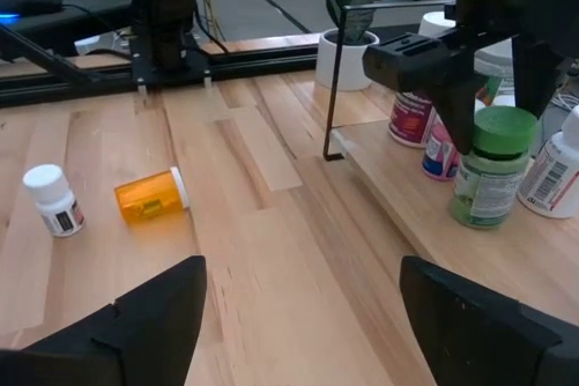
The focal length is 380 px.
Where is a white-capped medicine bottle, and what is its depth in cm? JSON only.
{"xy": [577, 158], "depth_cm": 30.5}
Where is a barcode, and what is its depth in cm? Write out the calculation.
Location: (556, 173)
Edge pixels: (538, 199), (563, 164)
Size in the image = √((563 − 538)² + (199 − 164)²) = 43 px
Real size ≈ 3.7 cm
Depth = focal length × real size ÷ size in the image = 380 × 3.7 ÷ 43 = 32.7 cm
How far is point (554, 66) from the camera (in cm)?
26.6
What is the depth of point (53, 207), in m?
0.352
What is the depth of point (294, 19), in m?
3.256
